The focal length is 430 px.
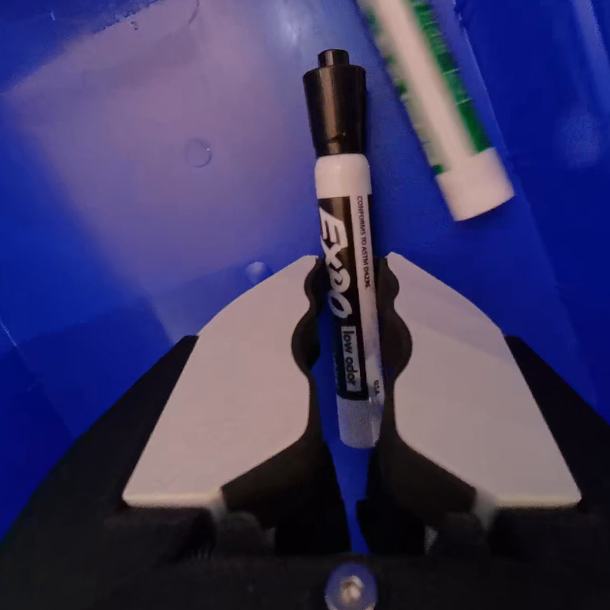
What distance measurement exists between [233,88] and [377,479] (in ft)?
0.472

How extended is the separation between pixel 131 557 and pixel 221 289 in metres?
0.101

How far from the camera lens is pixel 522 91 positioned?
10.7 centimetres

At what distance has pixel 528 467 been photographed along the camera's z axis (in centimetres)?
6.3

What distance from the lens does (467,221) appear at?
135 millimetres

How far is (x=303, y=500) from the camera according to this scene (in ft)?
0.249

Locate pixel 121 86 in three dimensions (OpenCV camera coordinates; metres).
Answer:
(-0.056, -0.069, 0.140)

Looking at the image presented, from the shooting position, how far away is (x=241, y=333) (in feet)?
0.316

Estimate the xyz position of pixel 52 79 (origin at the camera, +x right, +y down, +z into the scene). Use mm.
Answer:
(-77, -71, 142)

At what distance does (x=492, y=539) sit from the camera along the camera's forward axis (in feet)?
0.202

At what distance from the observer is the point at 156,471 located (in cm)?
7.0

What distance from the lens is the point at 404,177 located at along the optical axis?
135 mm

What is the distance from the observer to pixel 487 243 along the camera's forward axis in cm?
13.5

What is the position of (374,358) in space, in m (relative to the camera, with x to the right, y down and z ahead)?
(0.023, 0.016, 0.132)
